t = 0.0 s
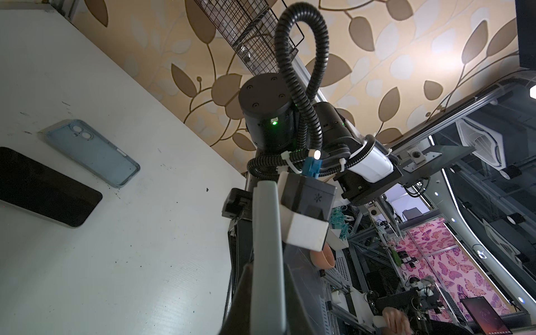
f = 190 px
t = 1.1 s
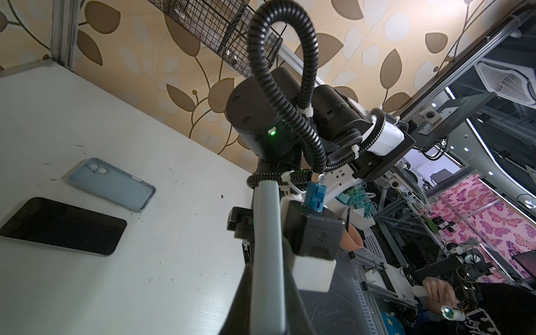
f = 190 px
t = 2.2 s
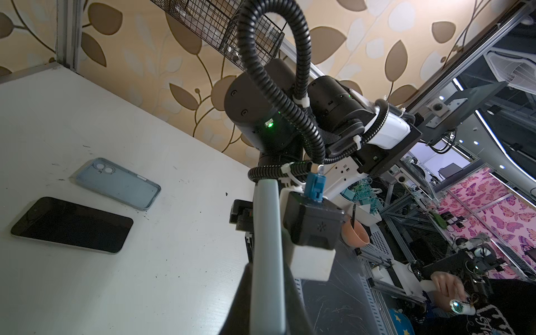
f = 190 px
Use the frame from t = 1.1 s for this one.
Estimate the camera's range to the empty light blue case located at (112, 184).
41.6cm
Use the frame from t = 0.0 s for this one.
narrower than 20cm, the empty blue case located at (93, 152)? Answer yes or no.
yes
